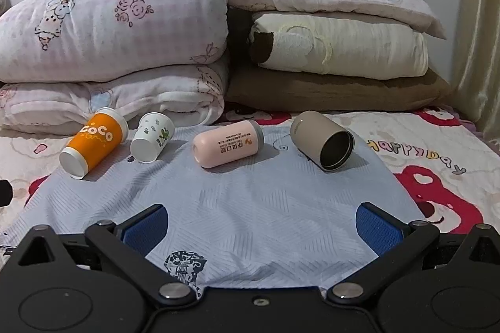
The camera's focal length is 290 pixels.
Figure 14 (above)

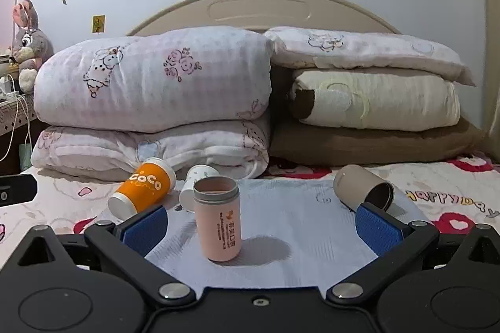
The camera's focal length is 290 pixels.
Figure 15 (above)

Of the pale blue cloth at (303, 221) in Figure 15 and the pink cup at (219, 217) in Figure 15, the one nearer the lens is the pink cup.
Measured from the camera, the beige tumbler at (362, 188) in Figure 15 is 48.7 centimetres away.
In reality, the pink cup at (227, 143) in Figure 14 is 6.2 centimetres wide.
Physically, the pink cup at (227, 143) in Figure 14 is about 12.3 centimetres in length.
